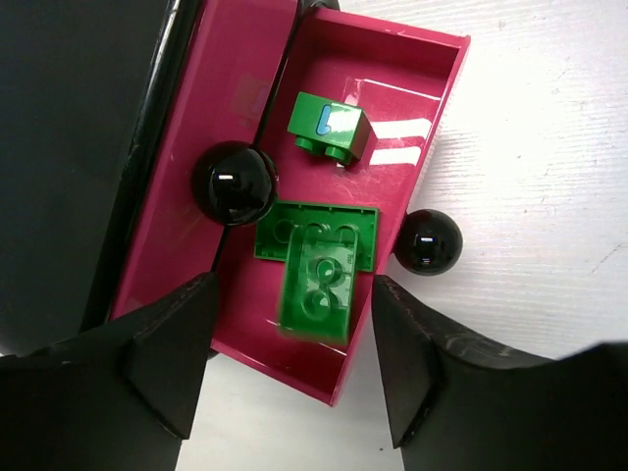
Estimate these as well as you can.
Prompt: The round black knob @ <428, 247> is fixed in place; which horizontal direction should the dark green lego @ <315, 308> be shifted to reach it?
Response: right

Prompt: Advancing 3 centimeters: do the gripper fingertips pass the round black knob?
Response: yes

